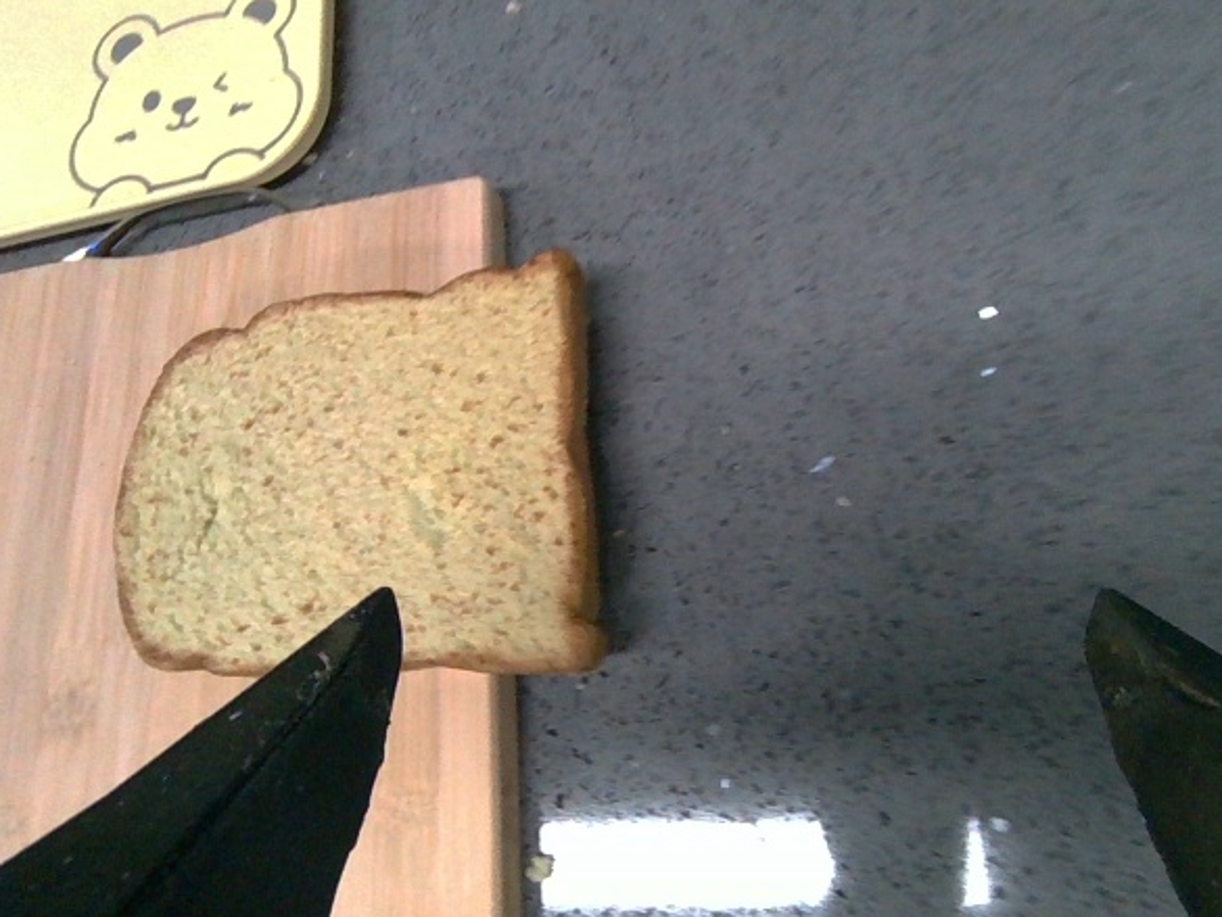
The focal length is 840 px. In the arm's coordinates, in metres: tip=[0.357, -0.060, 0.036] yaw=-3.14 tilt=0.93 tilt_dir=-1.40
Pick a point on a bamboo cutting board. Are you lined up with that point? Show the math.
Bamboo cutting board: at (86, 333)
Going straight down, the gripper lands at: (795, 693)
Offset right in the picture ~ -0.242 m
Offset up in the picture ~ 0.120 m
Picture right, in the arm's axes = (cos(yaw), sin(yaw)) = (cos(-3.14), sin(-3.14)) = (-1.000, -0.002)
Picture up, in the arm's axes = (-sin(yaw), cos(yaw)) = (0.002, -1.000)
Move = offset right * picture right + offset up * picture up = -0.242 * (-1.000, -0.002) + 0.120 * (0.002, -1.000) = (0.242, -0.120) m
Goal = tip + move = (0.357, -0.060) + (0.242, -0.120) = (0.599, -0.180) m
Length of the move = sqrt(0.242**2 + (-0.120)**2) = 0.270 m
Lined up (within 0.02 m)? 0.270 >= 0.02, so no
